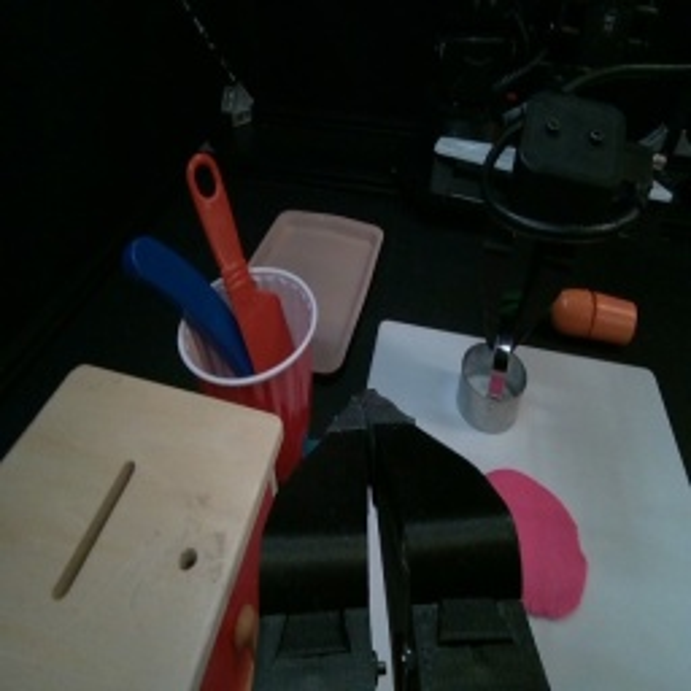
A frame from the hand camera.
The estimated distance from the wooden box at (122, 530) to the orange toy at (595, 314) is 41.7 centimeters.
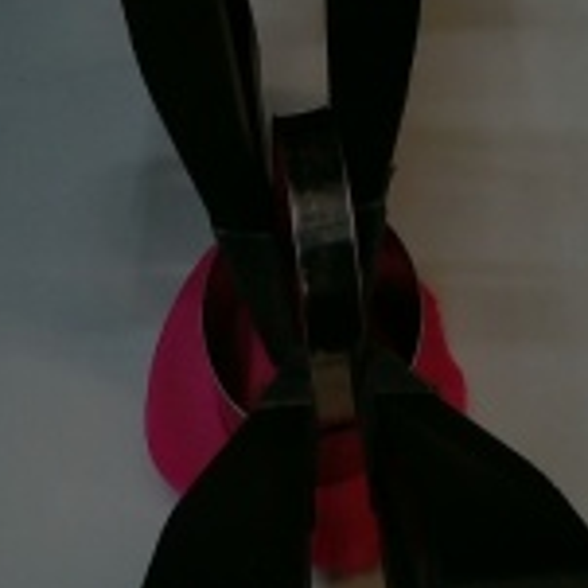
The estimated distance from the spot at pixel (13, 177) to the spot at pixel (387, 488) is 13.5 centimeters.
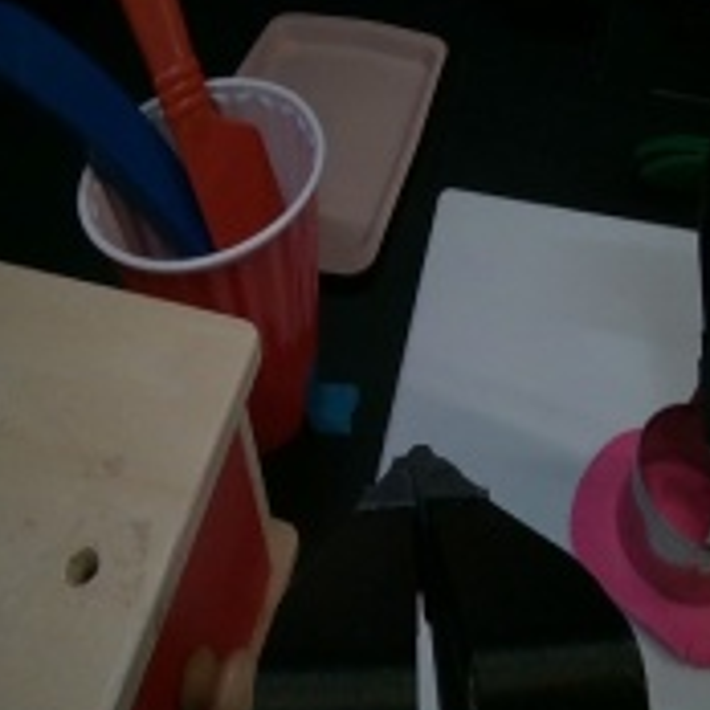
The estimated distance from the blue knife at (67, 83) to the spot at pixel (556, 140) is 31.3 centimeters.
